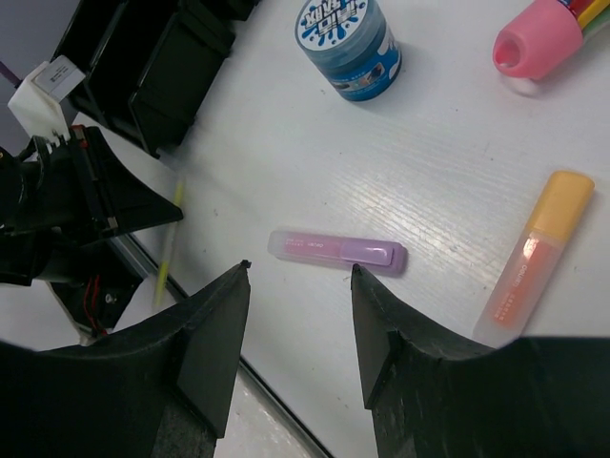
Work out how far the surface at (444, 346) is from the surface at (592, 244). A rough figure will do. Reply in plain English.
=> The surface at (592, 244) lies at a distance from the surface at (444, 346) of about 20 centimeters.
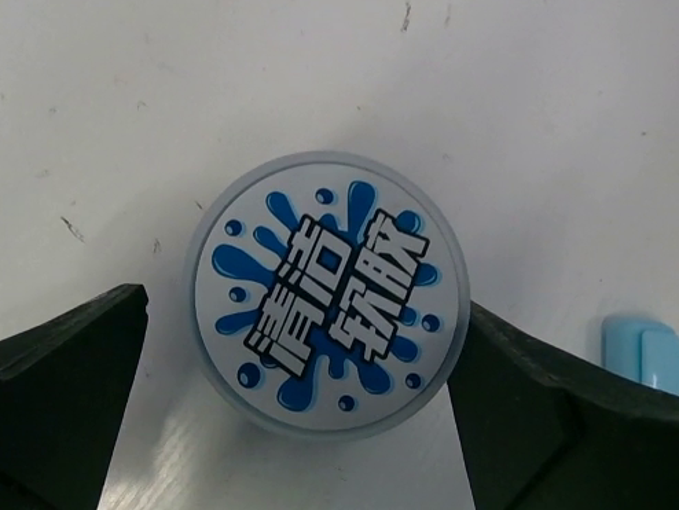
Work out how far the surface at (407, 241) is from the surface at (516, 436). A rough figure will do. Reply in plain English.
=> The surface at (516, 436) lies at a distance from the surface at (407, 241) of about 5 centimeters.
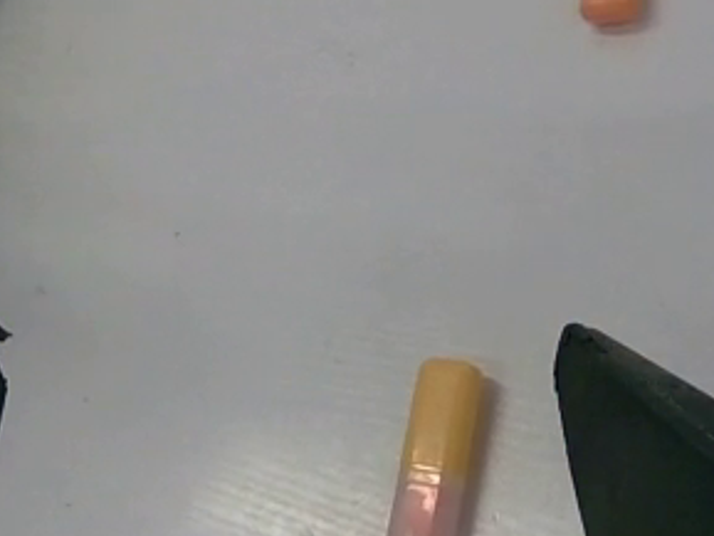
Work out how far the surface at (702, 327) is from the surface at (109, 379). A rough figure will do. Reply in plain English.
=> The surface at (109, 379) lies at a distance from the surface at (702, 327) of about 25 centimeters.
